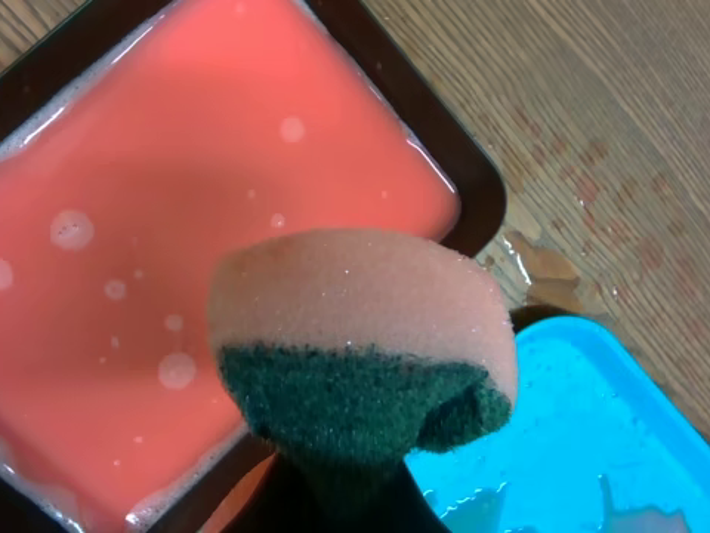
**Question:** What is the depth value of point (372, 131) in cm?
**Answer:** 24.5 cm

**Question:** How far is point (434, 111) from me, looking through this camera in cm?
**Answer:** 22.5 cm

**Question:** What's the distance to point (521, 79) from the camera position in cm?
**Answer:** 27.3 cm

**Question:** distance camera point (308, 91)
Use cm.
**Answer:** 23.7 cm

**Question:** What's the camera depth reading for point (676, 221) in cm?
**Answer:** 30.2 cm

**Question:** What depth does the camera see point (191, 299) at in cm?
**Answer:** 23.0 cm

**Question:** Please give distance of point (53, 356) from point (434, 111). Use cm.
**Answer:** 21.0 cm

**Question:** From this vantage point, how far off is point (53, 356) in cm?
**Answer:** 21.7 cm

